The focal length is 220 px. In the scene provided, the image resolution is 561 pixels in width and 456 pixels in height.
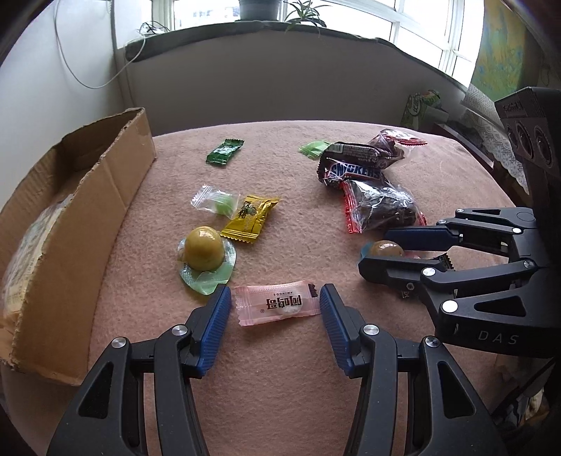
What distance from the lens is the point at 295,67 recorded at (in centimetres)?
53.7

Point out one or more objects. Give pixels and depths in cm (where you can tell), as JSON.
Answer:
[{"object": "pink candy wrapper", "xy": [278, 303], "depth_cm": 11.3}, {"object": "pink tablecloth", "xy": [288, 385], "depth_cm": 9.0}, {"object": "cardboard box", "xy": [75, 224]}]

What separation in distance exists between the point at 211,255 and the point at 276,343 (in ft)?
0.21

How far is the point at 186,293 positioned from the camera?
0.394ft

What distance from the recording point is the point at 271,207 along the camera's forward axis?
0.557 feet

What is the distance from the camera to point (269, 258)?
14.1 cm

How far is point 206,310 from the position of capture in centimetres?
9.0

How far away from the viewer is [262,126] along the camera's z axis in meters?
0.26

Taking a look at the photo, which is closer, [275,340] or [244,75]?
[275,340]

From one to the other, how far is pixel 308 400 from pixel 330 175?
17.2cm

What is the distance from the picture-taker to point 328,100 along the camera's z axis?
2.145ft

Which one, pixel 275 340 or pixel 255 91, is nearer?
pixel 275 340

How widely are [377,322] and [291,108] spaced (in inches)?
28.62

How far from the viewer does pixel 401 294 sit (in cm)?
12.5

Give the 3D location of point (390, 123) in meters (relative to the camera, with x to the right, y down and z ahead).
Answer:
(0.505, -0.488, 0.774)

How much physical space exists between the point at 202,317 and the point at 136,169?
16.4 centimetres

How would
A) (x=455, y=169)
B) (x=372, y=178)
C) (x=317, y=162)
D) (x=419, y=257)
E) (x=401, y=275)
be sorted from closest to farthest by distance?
(x=401, y=275)
(x=419, y=257)
(x=372, y=178)
(x=317, y=162)
(x=455, y=169)

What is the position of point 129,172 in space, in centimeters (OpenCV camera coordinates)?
(-13.1, -5.5, 15.6)
